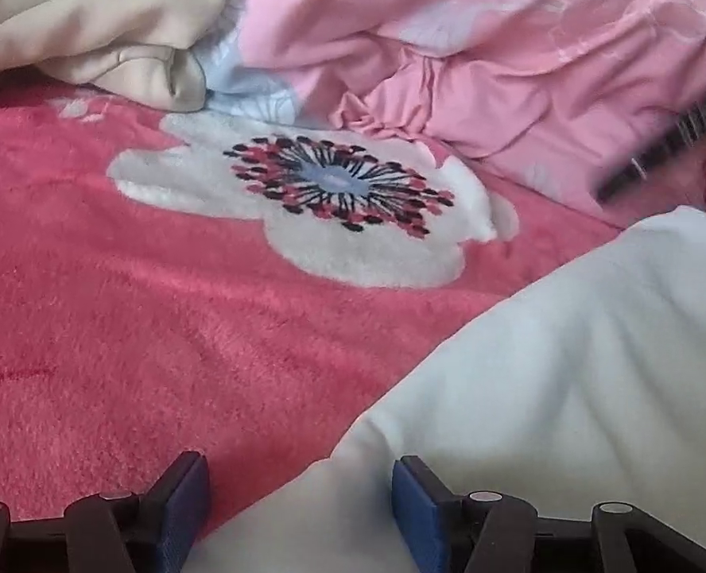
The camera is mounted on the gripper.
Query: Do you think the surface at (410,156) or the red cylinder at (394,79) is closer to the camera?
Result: I don't see a red cylinder.
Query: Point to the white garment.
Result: (615,407)
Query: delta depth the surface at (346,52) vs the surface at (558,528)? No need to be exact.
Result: Subtracting the depth of the surface at (558,528) from that of the surface at (346,52) gives 272 millimeters.
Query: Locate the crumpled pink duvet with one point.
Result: (497,9)
